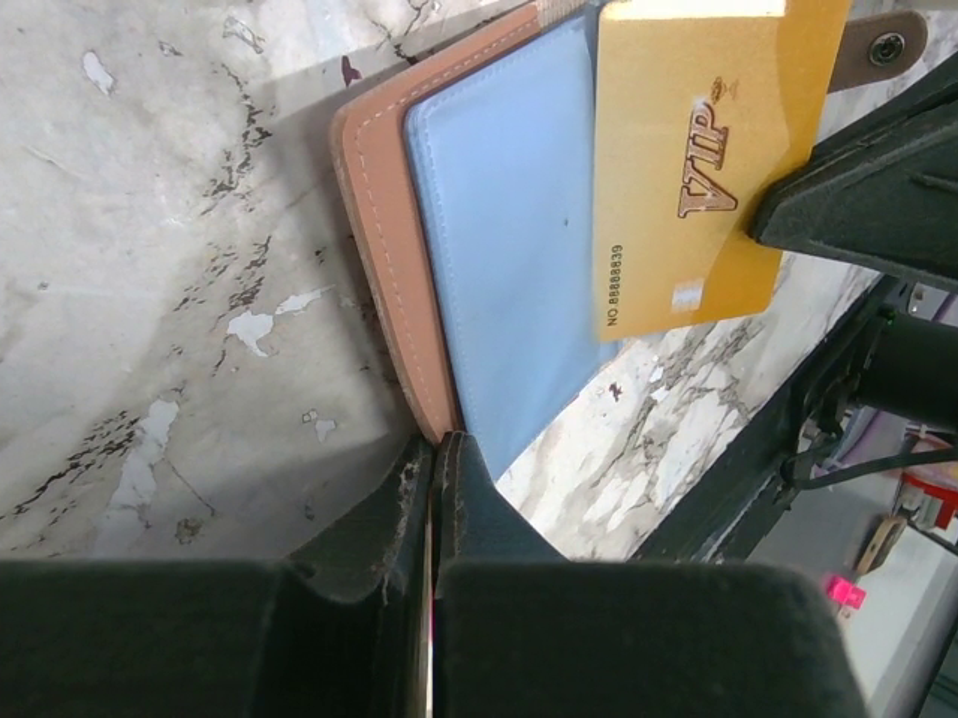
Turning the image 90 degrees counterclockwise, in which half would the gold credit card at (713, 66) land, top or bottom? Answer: top
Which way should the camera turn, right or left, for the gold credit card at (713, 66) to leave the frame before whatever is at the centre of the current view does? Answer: left
